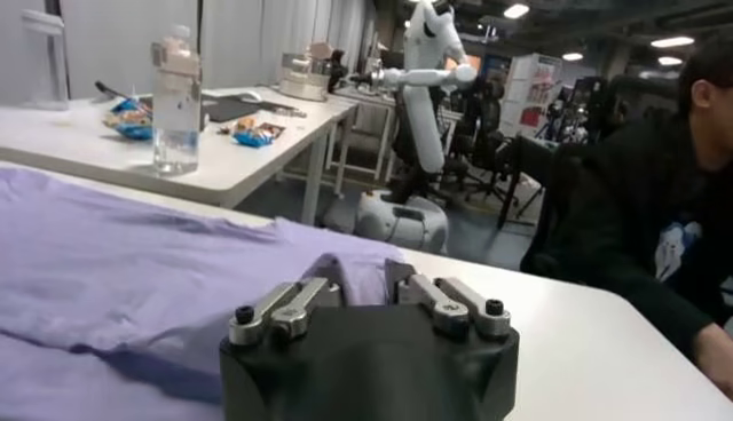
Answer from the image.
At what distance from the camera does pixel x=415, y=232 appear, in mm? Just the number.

2142

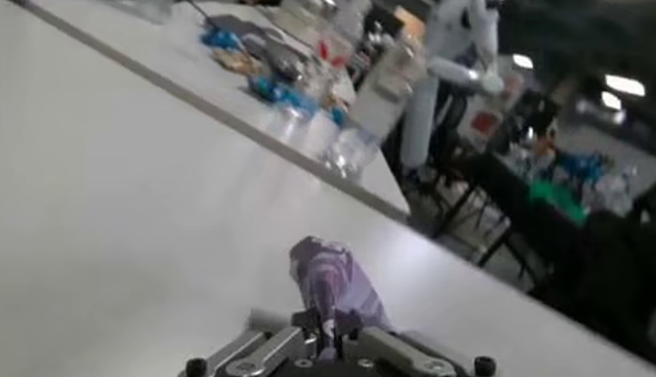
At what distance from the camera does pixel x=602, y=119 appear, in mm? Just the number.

7042

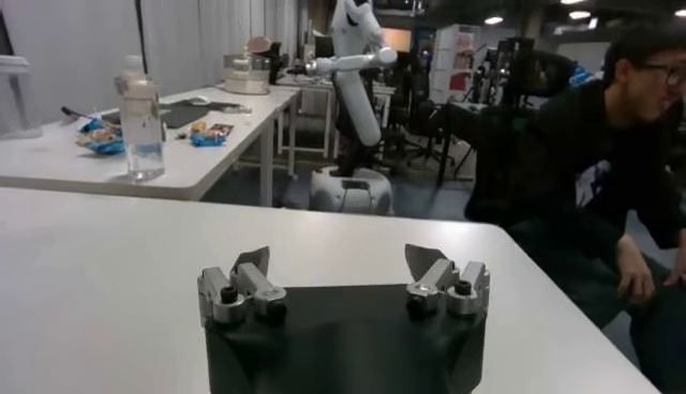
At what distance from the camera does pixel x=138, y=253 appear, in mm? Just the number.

471

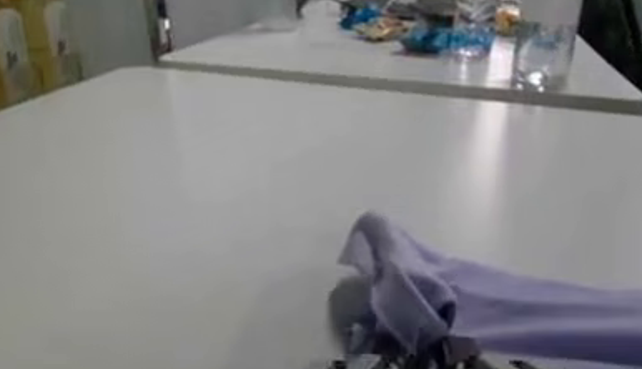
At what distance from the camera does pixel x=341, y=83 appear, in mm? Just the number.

663

